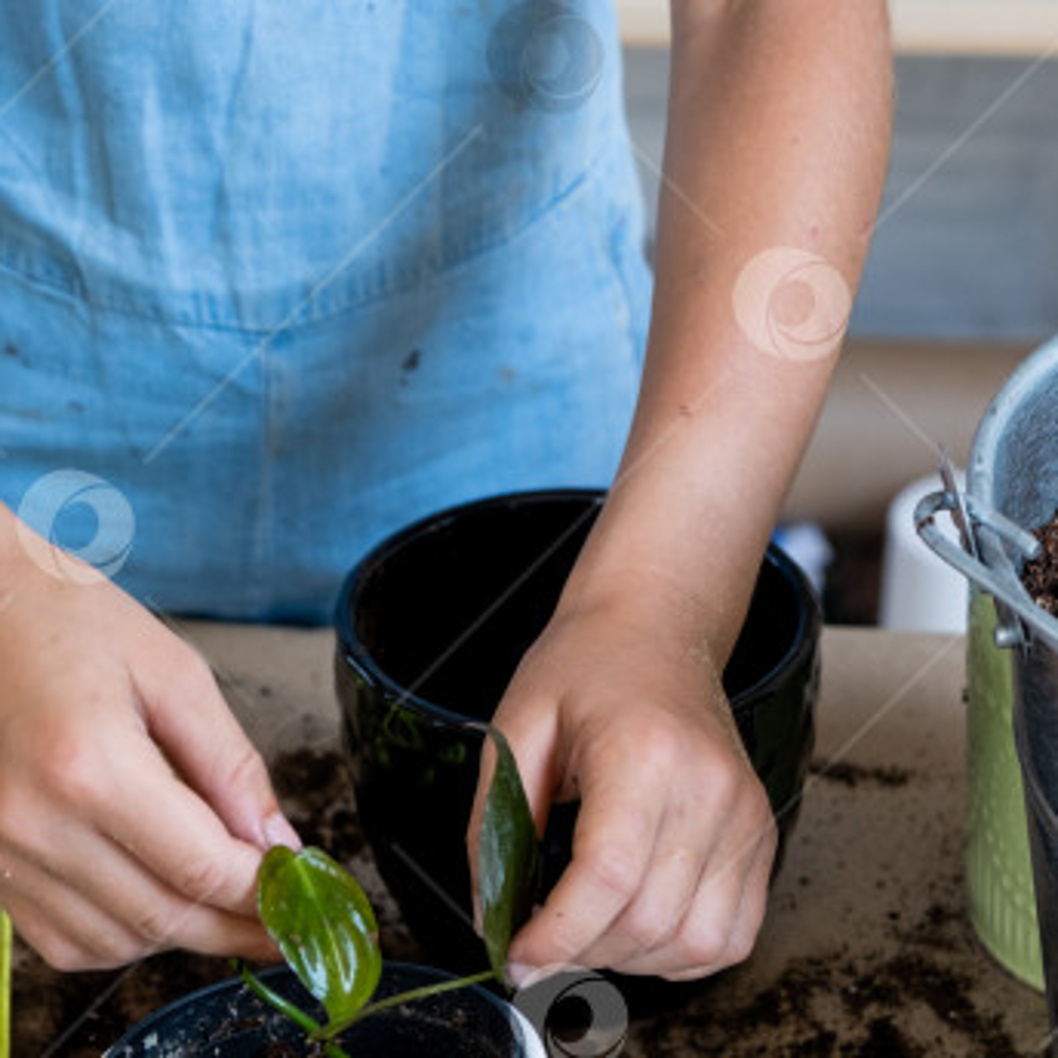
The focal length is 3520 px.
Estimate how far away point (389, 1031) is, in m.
0.858
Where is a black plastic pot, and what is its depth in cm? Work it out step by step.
Pixel: (475, 650)
Edge pixels: (346, 730), (819, 607)
Apparent size = √((819 − 346)² + (730 − 607)²) = 489 px
Actual size ≈ 13.5 cm
Distance = focal length × actual size ÷ apparent size = 3520 × 13.5 ÷ 489 = 97.2 cm
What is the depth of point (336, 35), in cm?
108.6
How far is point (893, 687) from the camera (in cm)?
115.3
